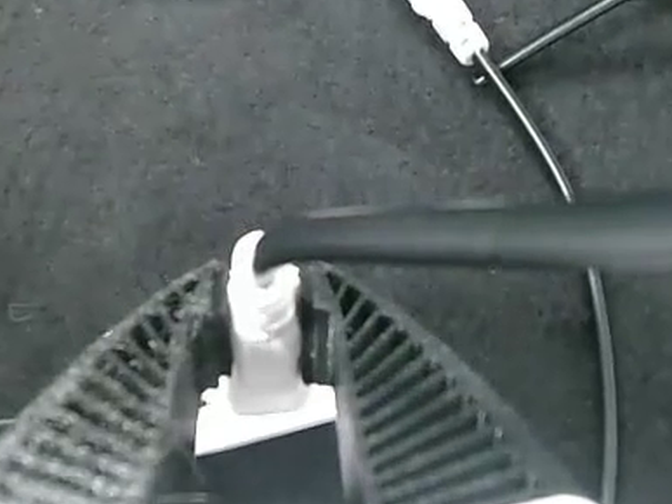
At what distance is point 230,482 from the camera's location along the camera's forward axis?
171 millimetres

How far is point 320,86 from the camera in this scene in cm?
19.1

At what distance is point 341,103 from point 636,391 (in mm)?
91

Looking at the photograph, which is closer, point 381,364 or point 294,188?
point 381,364

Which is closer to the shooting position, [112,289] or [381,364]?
[381,364]

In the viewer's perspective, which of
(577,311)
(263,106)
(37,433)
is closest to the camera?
(37,433)

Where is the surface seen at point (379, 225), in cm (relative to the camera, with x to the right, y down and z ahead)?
(0.4, -0.3, 8.1)

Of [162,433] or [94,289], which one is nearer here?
[162,433]

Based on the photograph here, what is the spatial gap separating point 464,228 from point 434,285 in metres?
0.10

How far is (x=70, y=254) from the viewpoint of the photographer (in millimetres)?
190

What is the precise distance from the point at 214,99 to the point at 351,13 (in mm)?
41

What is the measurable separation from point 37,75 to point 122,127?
0.03 m

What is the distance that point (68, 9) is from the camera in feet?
0.68

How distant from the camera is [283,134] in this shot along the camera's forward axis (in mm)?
189

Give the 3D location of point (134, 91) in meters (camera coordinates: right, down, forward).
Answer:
(-0.052, -0.041, 0.199)

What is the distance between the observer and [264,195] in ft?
0.61

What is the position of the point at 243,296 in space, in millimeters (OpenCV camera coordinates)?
(-14, 7, 120)

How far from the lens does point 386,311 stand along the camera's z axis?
117 mm

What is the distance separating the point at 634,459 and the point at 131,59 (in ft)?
0.49

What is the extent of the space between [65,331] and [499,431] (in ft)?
0.40

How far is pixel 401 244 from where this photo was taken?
78 mm

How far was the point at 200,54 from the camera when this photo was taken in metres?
0.20

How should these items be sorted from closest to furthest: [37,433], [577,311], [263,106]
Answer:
[37,433] → [577,311] → [263,106]
